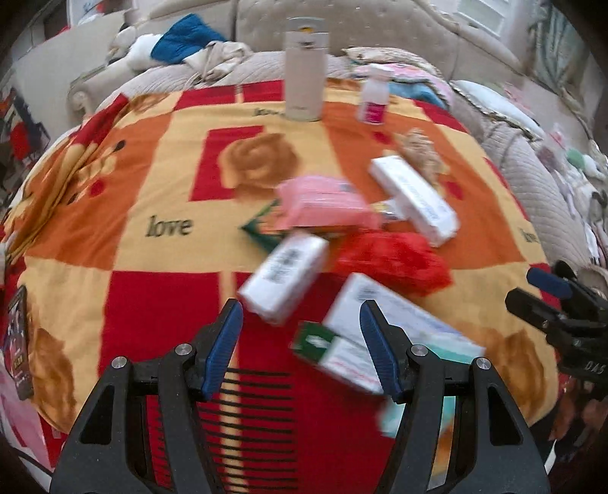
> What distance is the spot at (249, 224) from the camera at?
21.0 cm.
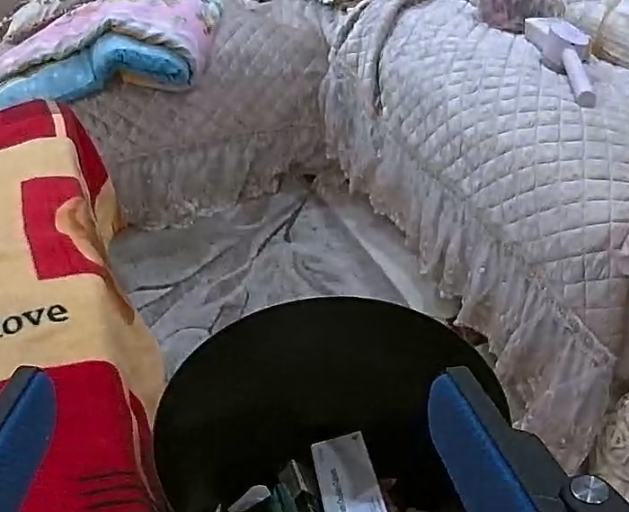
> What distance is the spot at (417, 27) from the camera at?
107.2 cm.
